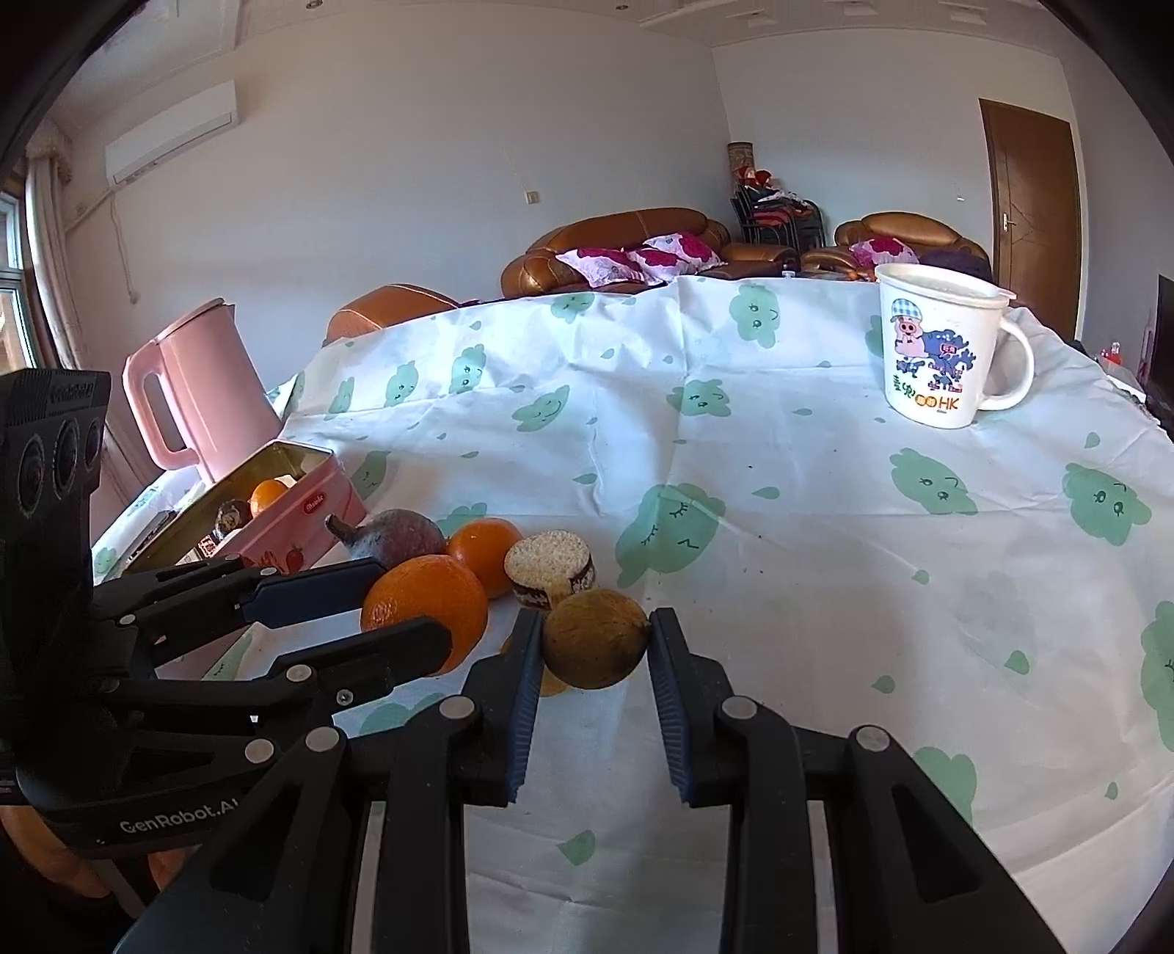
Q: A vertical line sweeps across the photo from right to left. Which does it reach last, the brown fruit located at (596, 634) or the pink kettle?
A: the pink kettle
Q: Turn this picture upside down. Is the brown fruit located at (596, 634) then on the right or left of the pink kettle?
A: left
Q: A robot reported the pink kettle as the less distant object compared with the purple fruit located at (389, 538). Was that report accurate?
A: no
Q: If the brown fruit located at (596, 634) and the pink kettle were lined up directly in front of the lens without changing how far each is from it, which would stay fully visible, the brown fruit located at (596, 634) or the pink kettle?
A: the brown fruit
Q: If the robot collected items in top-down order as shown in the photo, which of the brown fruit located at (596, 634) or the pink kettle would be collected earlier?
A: the pink kettle
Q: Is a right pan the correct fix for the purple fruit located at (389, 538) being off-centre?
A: no
